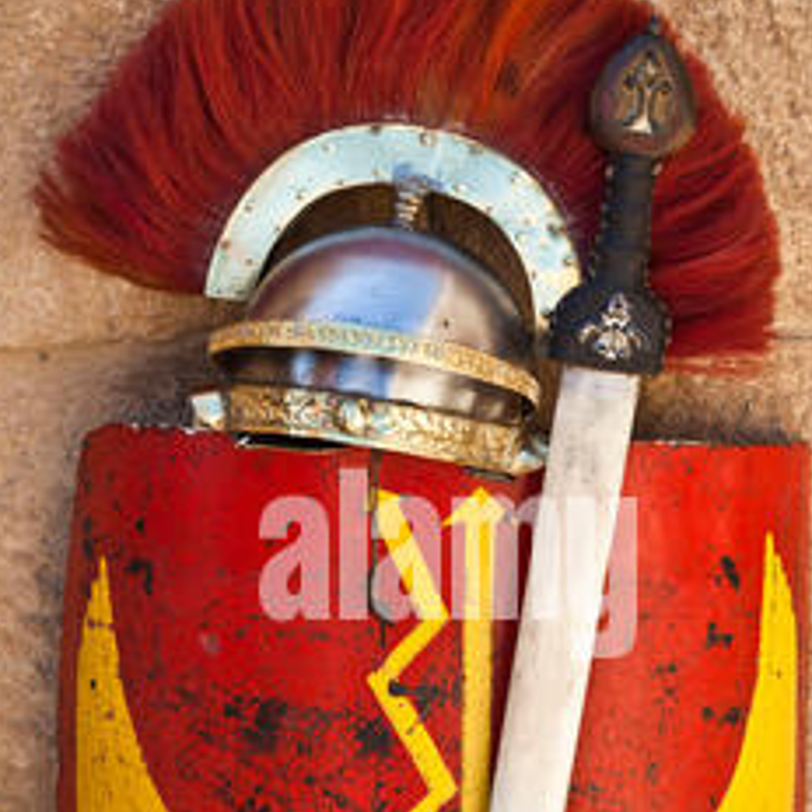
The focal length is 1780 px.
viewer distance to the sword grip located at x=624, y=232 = 112.0 cm
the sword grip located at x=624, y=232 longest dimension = 21.6 cm
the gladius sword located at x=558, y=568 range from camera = 109.3 cm
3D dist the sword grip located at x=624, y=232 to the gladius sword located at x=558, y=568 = 21.8 cm
